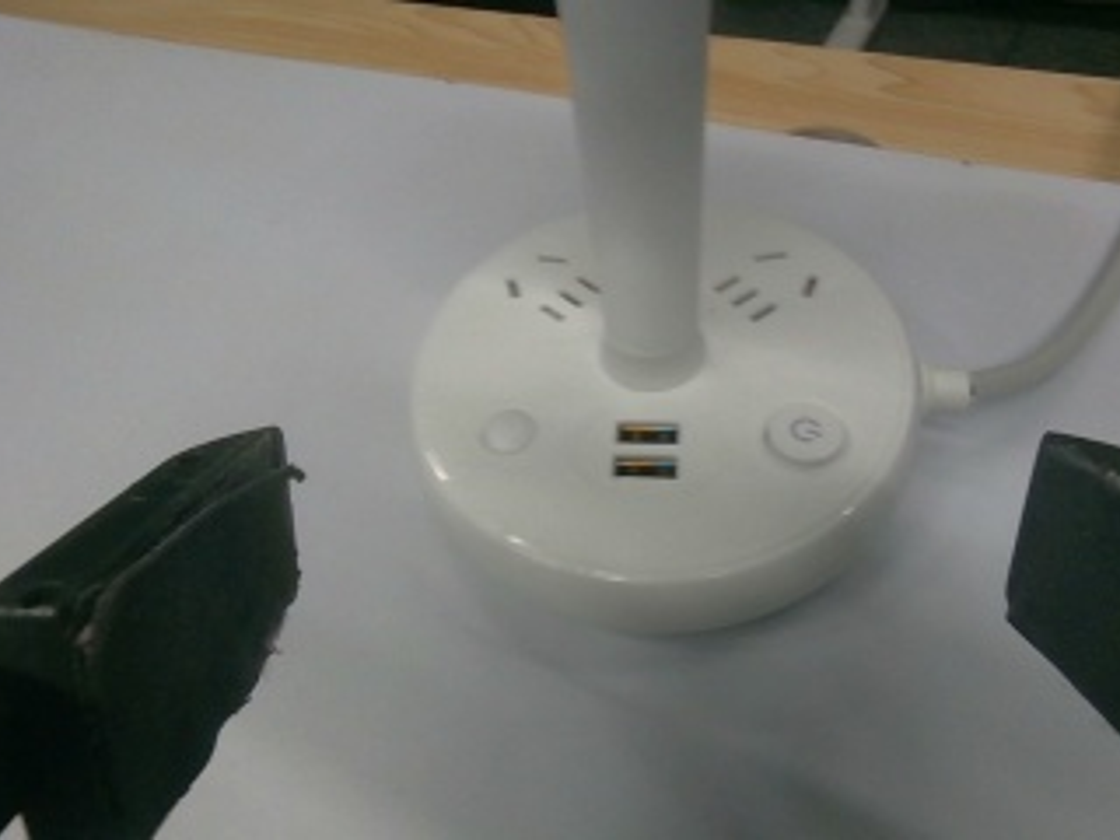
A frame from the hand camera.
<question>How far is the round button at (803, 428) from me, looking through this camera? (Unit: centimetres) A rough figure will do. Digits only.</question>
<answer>16</answer>
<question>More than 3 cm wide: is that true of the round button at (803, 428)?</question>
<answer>No</answer>
